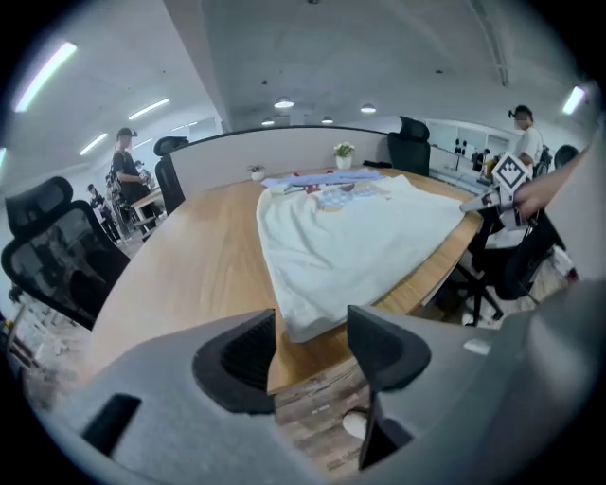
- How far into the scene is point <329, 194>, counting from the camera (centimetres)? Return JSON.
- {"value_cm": 33.6}
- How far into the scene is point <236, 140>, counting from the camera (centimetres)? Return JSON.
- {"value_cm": 56.9}
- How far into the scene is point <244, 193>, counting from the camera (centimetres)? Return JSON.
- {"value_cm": 45.8}
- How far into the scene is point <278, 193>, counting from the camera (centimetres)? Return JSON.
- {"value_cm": 35.2}
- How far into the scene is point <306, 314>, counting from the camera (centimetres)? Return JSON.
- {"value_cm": 11.7}
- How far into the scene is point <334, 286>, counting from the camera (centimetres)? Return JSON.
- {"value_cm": 14.1}
